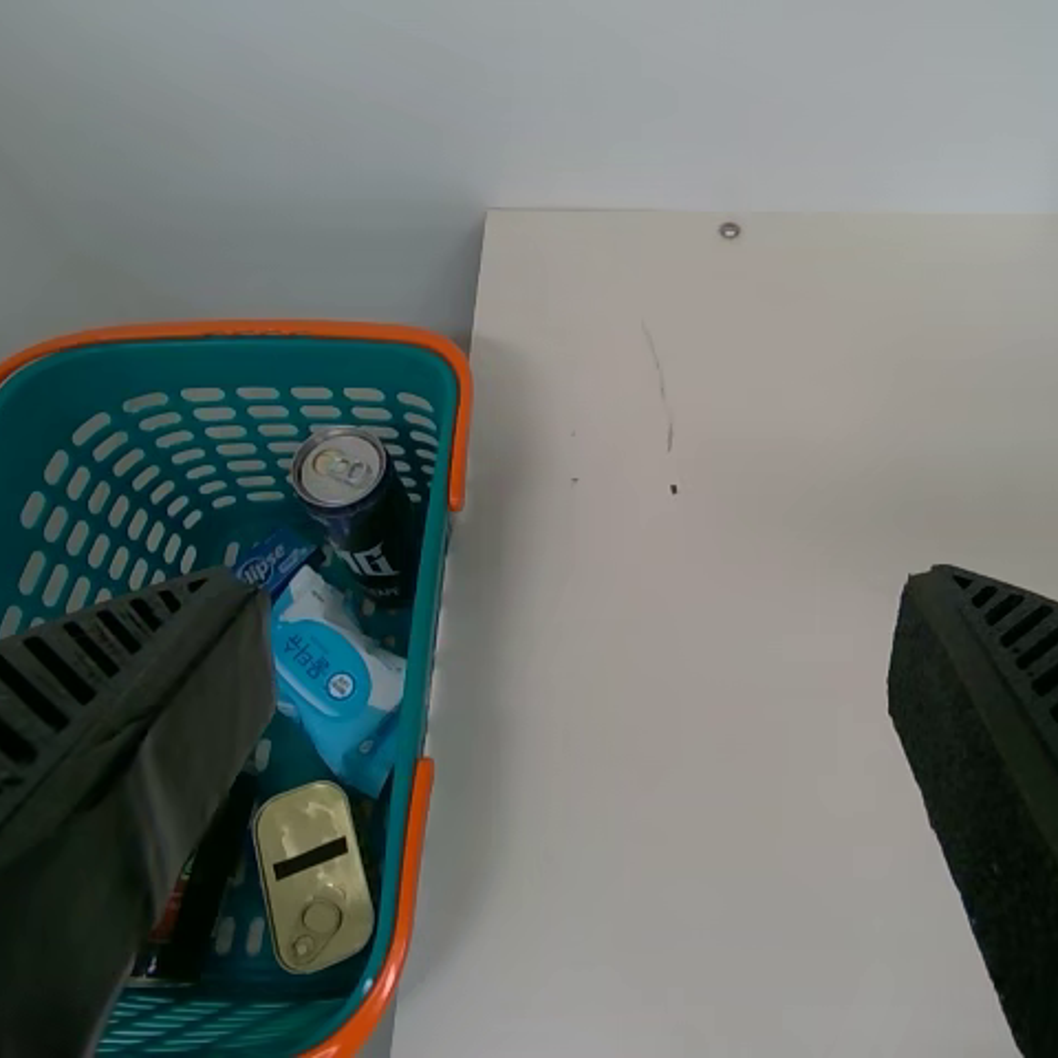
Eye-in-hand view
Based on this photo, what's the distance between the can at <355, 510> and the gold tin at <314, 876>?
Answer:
0.211 metres
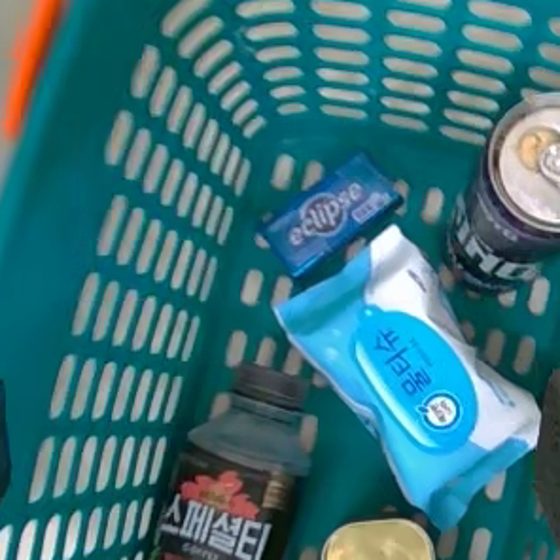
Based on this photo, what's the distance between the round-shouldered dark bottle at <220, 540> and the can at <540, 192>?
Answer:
0.216 metres
